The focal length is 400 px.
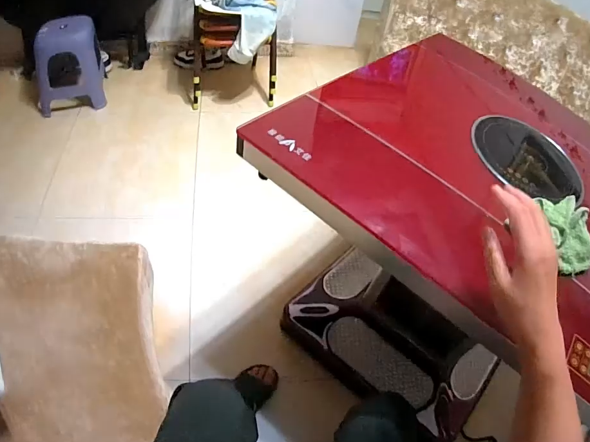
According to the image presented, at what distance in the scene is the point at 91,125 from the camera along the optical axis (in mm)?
1590

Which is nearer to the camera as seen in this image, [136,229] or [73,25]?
[136,229]

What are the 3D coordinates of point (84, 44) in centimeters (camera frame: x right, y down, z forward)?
(-93.9, -77.5, 146.1)

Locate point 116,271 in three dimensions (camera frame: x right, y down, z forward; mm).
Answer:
(-368, 112, 764)

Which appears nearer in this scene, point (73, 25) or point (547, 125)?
point (73, 25)

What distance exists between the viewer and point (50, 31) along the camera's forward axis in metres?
1.39

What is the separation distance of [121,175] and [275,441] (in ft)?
3.67

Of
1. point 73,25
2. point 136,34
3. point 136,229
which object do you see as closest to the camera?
point 136,229

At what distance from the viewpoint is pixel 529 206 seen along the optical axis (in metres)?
0.35

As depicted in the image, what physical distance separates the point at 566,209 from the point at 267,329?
2.746 feet

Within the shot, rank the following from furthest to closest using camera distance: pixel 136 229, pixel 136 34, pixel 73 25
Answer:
pixel 136 34 → pixel 73 25 → pixel 136 229

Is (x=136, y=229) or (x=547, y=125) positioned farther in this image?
(x=547, y=125)

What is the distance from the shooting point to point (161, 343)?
1031mm

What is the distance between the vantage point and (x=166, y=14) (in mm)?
1738

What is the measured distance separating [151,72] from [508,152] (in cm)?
211.4

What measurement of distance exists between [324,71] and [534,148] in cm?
136.2

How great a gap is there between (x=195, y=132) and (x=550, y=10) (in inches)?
66.42

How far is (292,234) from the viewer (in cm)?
131.1

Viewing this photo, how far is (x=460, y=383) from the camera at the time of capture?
0.97m

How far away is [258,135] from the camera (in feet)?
1.99

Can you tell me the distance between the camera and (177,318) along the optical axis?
1.09 m

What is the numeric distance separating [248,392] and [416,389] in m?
0.44

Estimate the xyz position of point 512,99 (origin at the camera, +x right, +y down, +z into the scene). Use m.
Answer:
(1.246, -0.654, 1.936)
